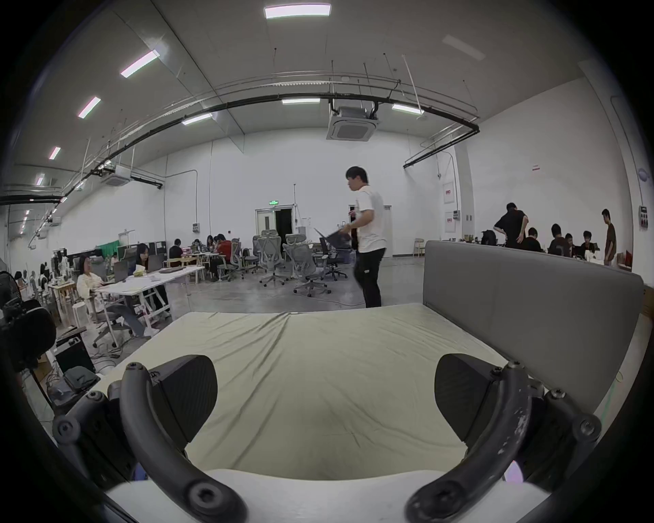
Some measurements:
Need to know the nearer one: the spot at (484, 306) or the spot at (248, 143). The spot at (484, 306).
I'd like the distance from the camera to the spot at (278, 152). Measure in m. 6.00 m.
What's the depth of the spot at (197, 232) in this frame, in m? 6.10 m.
Tell me how far into the scene the spot at (233, 257) sits, measured from the camera. Measure in m. 4.40 m.
how far away is the spot at (274, 162) from the camera in this shot
Measure in m. 6.06 m.
From where this photo was taken, how far away is the spot at (431, 127), in m? 5.10 m.
